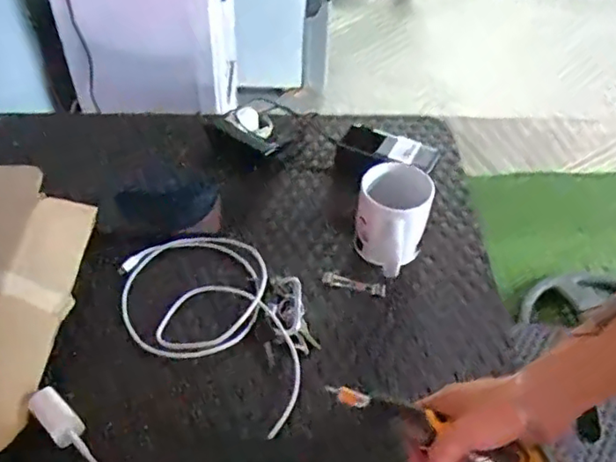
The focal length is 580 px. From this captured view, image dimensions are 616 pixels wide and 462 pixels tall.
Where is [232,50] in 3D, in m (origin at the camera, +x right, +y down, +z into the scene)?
(-0.163, -0.387, 1.255)

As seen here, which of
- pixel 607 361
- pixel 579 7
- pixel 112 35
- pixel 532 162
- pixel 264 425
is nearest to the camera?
pixel 607 361

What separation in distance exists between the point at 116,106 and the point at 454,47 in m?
1.141

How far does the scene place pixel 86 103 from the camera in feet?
4.028

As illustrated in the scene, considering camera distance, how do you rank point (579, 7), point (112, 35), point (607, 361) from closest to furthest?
1. point (607, 361)
2. point (112, 35)
3. point (579, 7)

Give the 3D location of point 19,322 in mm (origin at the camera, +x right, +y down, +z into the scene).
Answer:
(-297, 94, 581)

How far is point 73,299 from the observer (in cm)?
61.7

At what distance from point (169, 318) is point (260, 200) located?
20.9 centimetres

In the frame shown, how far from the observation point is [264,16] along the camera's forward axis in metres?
1.381

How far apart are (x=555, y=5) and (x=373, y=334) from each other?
5.711 ft

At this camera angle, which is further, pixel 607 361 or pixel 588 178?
pixel 588 178

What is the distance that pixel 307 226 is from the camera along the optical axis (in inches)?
29.67

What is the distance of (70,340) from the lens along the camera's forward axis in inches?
23.78

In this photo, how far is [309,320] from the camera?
65.6 cm

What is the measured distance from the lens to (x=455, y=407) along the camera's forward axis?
499 mm

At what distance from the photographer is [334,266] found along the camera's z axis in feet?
2.352

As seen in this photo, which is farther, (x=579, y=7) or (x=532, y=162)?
(x=579, y=7)

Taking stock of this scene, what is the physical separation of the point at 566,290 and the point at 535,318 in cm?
10.7

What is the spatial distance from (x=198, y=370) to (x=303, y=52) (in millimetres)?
1163

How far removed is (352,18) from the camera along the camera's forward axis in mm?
1852

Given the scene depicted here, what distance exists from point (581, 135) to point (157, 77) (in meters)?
1.186

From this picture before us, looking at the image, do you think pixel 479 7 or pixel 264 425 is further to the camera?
pixel 479 7

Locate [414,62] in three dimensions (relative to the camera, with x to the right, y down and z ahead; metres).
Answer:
(0.339, -0.537, 1.914)
